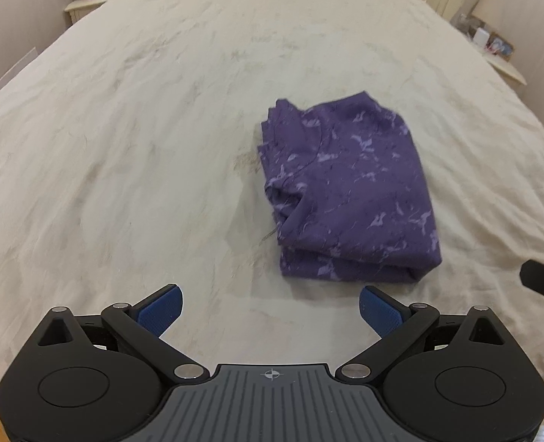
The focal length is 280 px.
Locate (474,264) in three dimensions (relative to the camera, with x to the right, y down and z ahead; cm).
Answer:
(31.1, 6.7, 33.6)

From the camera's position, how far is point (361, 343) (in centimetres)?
27.5

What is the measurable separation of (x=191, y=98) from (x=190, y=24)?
0.388m

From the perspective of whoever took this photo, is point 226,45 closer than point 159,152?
No

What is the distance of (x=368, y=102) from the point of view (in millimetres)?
378

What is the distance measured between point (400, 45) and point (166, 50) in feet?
2.175

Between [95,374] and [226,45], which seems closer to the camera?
[95,374]

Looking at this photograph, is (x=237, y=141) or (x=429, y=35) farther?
(x=429, y=35)

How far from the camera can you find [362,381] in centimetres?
5.7

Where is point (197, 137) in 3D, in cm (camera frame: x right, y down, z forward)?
(-11.4, -12.7, 40.0)

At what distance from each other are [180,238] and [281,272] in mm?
126

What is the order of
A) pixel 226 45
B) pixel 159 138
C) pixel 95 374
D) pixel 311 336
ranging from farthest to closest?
pixel 226 45
pixel 159 138
pixel 311 336
pixel 95 374

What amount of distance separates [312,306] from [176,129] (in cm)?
33.2

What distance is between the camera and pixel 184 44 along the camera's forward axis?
0.563m

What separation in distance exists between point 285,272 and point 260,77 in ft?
1.296

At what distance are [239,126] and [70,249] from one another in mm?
314

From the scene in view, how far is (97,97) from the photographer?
1.472 ft

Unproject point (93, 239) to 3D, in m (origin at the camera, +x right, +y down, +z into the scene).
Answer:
(-0.234, 0.025, 0.308)

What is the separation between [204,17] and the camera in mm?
646

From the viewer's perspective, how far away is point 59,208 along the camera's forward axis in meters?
0.328

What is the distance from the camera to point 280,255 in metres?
0.310

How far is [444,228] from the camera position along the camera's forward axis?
0.365 m

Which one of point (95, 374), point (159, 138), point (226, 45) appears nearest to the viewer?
point (95, 374)
